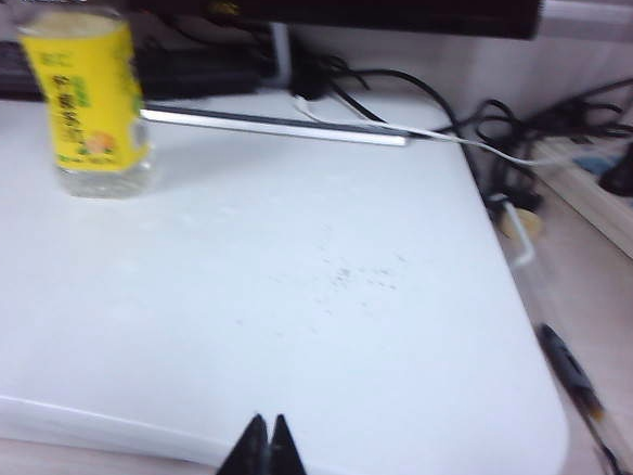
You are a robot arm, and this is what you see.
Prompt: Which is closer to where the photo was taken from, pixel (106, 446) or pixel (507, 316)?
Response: pixel (106, 446)

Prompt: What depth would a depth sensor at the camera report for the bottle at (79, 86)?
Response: 286mm

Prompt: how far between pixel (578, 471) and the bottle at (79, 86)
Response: 335mm

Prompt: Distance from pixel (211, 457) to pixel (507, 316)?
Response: 159mm

